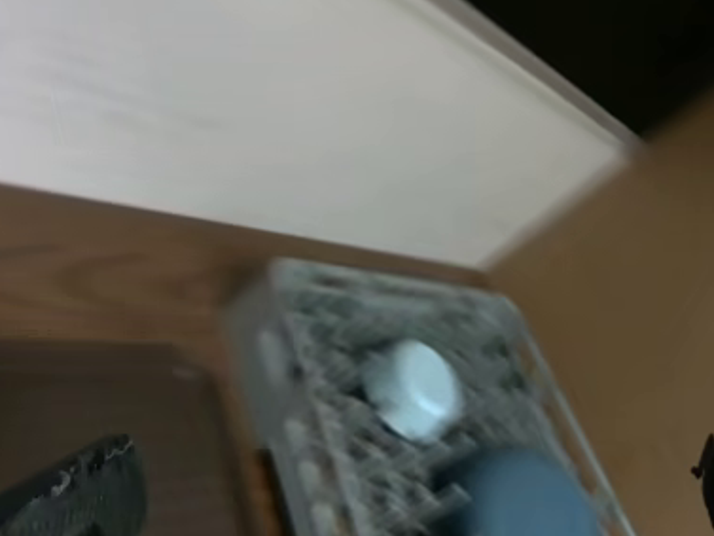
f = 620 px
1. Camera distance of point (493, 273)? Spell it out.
One hundred twenty centimetres.
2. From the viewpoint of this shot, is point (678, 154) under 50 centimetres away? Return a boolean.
False
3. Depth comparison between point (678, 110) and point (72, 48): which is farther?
Point (678, 110).
